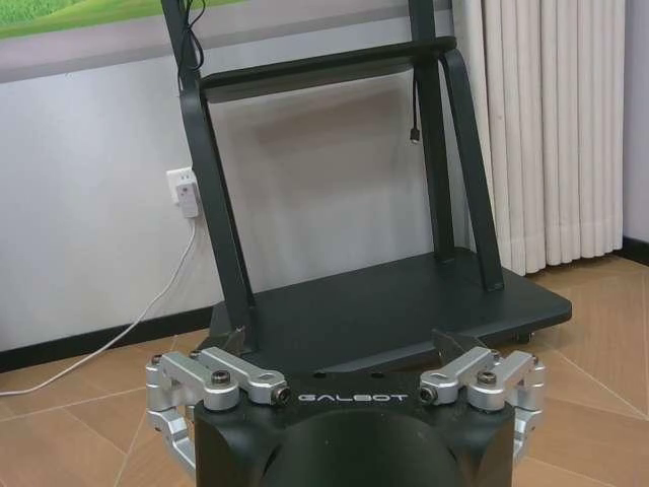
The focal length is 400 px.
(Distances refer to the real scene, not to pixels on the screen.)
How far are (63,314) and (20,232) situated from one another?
0.23 metres

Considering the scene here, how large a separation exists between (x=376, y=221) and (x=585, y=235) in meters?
0.54

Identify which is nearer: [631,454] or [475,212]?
[631,454]

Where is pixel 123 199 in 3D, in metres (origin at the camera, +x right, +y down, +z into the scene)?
(-0.491, -0.119, 0.993)

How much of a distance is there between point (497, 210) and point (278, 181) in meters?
0.55

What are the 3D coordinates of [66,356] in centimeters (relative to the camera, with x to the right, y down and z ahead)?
(-68.4, 29.7, 106.9)

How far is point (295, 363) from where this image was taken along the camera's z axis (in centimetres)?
71.0

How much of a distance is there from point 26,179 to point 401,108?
94.0 cm

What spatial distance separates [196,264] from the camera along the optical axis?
1063mm

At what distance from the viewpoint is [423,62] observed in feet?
2.80

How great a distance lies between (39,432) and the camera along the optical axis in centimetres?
78.9

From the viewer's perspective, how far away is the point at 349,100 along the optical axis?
100.4cm

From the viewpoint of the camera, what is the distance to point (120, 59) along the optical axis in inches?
35.84

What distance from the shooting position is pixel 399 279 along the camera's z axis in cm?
97.5

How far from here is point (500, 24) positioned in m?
0.86

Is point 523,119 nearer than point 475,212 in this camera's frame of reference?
No

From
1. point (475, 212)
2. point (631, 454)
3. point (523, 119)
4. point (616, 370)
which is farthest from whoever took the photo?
point (523, 119)

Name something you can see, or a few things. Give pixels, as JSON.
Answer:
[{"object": "white cable", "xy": [122, 335]}]
